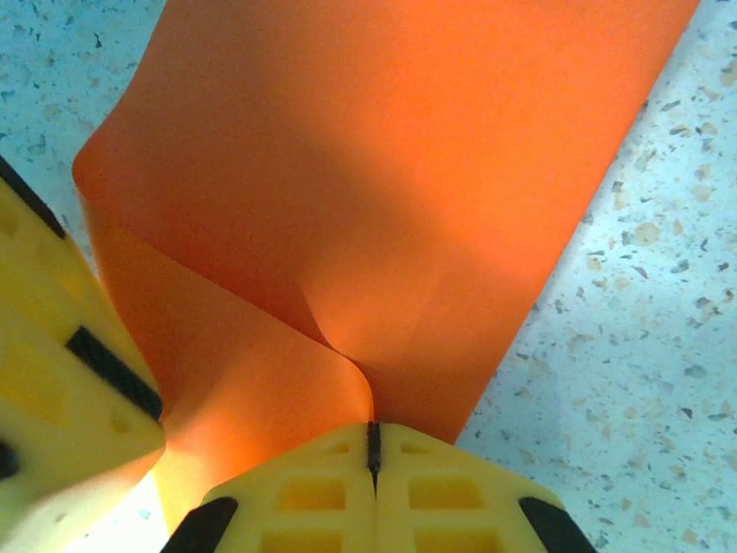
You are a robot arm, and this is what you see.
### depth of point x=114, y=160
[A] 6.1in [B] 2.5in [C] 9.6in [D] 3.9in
D

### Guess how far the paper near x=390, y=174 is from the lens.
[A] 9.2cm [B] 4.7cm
A

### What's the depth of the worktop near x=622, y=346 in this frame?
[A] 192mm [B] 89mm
B

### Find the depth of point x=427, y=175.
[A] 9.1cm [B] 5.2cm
A

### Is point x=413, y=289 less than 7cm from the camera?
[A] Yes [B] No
B

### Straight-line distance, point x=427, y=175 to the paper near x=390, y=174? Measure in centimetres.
0.7cm

